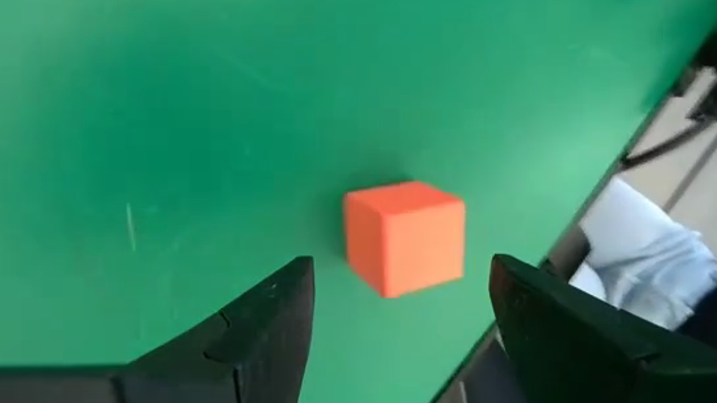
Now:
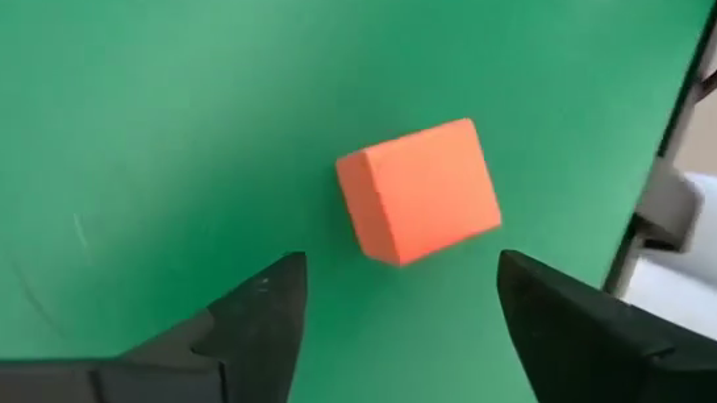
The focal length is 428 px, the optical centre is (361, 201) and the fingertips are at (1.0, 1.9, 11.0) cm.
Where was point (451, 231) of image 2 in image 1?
[428, 278]
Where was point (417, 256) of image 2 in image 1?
[402, 292]
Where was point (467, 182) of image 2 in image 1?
[449, 251]
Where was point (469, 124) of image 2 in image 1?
[462, 209]
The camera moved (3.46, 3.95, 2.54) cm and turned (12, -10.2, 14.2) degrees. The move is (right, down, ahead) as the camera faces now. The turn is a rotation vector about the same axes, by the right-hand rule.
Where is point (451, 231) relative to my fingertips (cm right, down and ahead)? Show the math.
Same point in image 1: (428, 278)
Lens distortion: small
With the camera's turn undone = (428, 278) rotated by (-12, 10.2, -14.2) degrees = (546, 350)
Parallax in y = 350 - 231 = 119 px
Pixels from centre = 350 - 201 = 149 px
Depth = (focal length × move down - pixels from centre × move ahead) / parallax = (428 × 3.95 - 149 × 2.54) / 119 = (1690.6 - 378.46) / 119 = 1312.14 / 119 = 11.0 cm
Right of the camera = (x - centre x) × depth / focal length = (451 - 361) × 11.0 / 428 = 2.3 cm
Down from the camera = (y - centre y) × depth / focal length = (231 - 201) × 11.0 / 428 = 0.8 cm
From the fingertips = (right, down, depth) - fingertips = (2.3, 0.8, 11.0) - (1.0, 1.9, 11.0) = (1.3, -1.1, 0.0) cm
Between the fingers? maybe
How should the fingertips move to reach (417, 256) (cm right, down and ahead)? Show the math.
Same point in image 1: (402, 292)
Lens distortion: small
With the camera's turn undone = (402, 292) rotated by (-12, 10.2, -14.2) degrees = (522, 372)
Parallax in y = 372 - 256 = 116 px
Pixels from centre = 372 - 201 = 171 px
Depth = (focal length × move down - pixels from centre × move ahead) / parallax = (428 × 3.95 - 171 × 2.54) / 116 = (1690.6 - 434.34) / 116 = 1256.26 / 116 = 10.8 cm
Right of the camera = (x - centre x) × depth / focal length = (417 - 361) × 10.8 / 428 = 1.4 cm
Down from the camera = (y - centre y) × depth / focal length = (256 - 201) × 10.8 / 428 = 1.4 cm
From the fingertips = (right, down, depth) - fingertips = (1.4, 1.4, 10.8) - (1.0, 1.9, 11.0) = (0.4, -0.5, -0.2) cm
Between the fingers? yes
